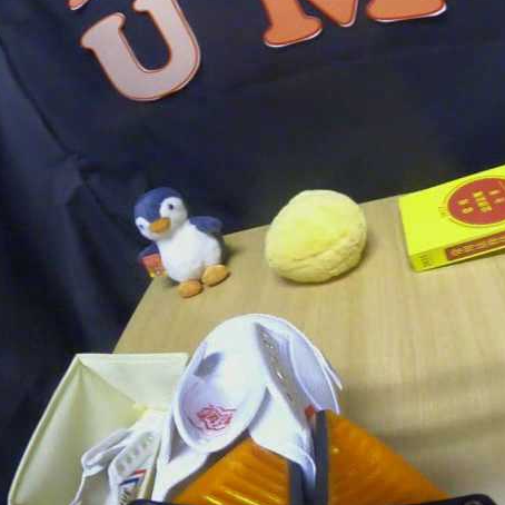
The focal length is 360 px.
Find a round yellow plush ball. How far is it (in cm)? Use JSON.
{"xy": [315, 235], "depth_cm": 52.4}
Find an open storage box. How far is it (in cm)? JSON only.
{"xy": [72, 427], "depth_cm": 32.7}
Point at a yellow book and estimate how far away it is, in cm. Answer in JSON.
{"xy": [485, 210], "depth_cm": 49.8}
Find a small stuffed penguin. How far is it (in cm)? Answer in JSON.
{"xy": [181, 239], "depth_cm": 64.6}
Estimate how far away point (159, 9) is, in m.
0.545
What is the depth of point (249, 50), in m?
0.601
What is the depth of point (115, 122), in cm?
78.5
